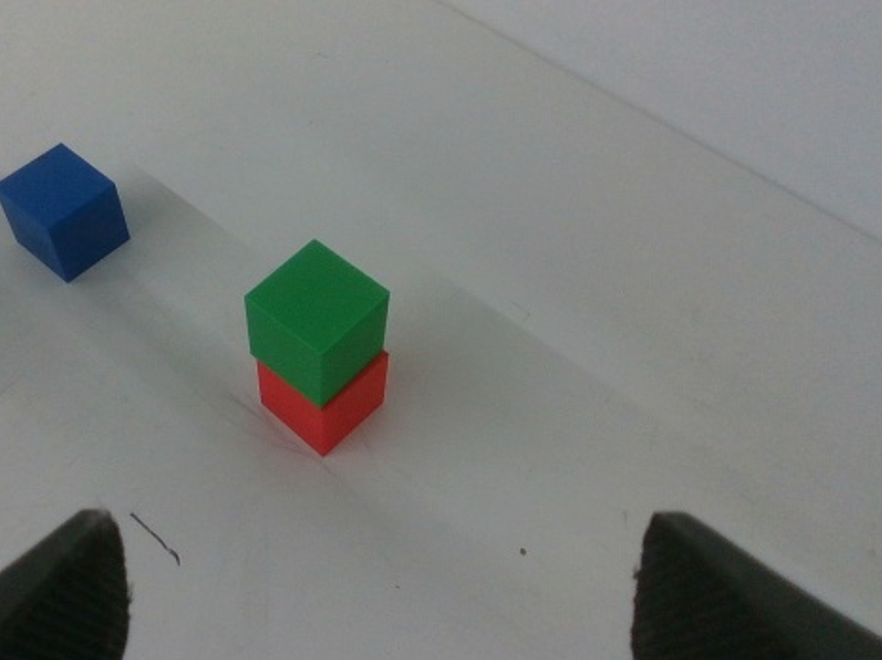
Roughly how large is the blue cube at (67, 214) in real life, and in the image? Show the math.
Physical span ≈ 6.8 cm
Edge pixels: (31, 163), (99, 259)
Span in the image = √((99 − 31)² + (259 − 163)²) = 118 px
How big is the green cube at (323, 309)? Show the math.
Physical span ≈ 6.7 cm
Edge pixels: (275, 371), (355, 269)
Span in the image = √((355 − 275)² + (371 − 269)²) = 130 px
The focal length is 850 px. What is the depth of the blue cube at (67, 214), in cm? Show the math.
Depth = focal length × physical span ÷ span in the image = 850 × 6.8 ÷ 118 = 49.0 cm
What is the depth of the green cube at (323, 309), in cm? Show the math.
Depth = focal length × physical span ÷ span in the image = 850 × 6.7 ÷ 130 = 43.8 cm
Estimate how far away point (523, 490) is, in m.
0.464
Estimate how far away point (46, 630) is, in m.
0.089
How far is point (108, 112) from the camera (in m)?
0.603
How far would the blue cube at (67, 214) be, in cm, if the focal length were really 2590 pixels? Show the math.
Depth = focal length × physical span ÷ span in the image = 2590 × 6.8 ÷ 118 = 149.3 cm
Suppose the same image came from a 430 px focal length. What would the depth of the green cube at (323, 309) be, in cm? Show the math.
Depth = focal length × physical span ÷ span in the image = 430 × 6.7 ÷ 130 = 22.2 cm
